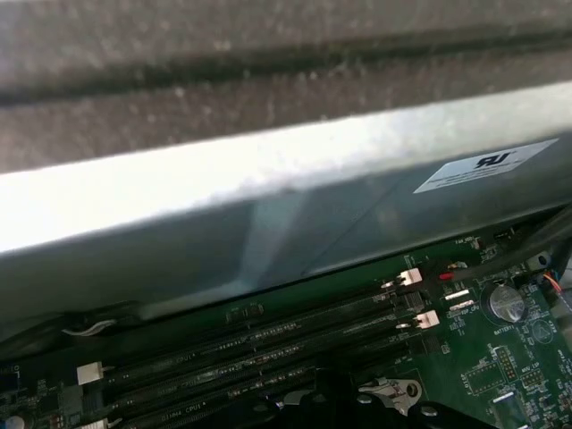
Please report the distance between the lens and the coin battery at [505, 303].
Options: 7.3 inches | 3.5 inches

7.3 inches

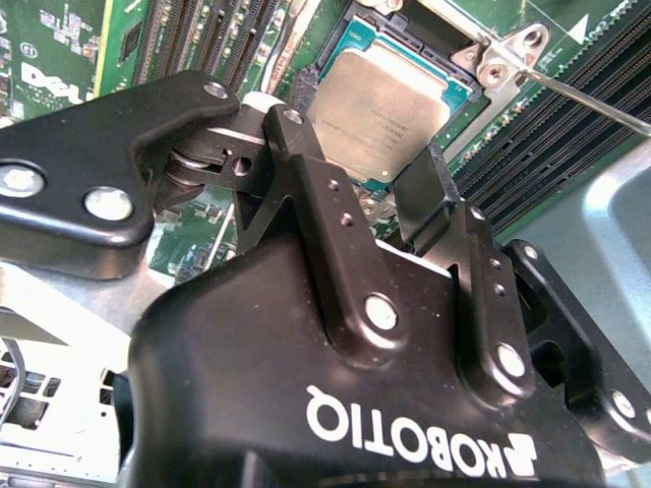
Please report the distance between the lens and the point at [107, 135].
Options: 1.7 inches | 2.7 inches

2.7 inches

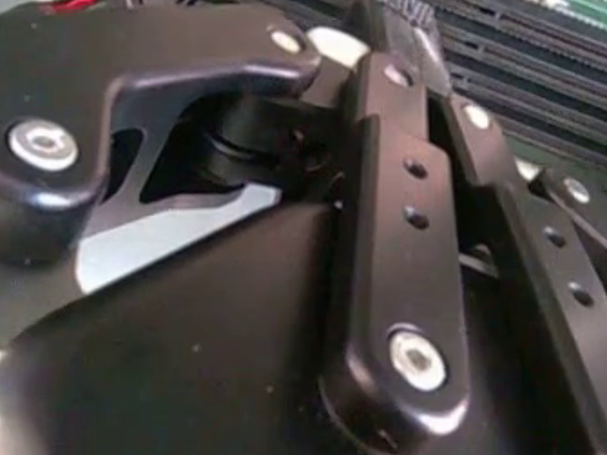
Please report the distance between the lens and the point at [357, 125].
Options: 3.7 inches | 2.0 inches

3.7 inches

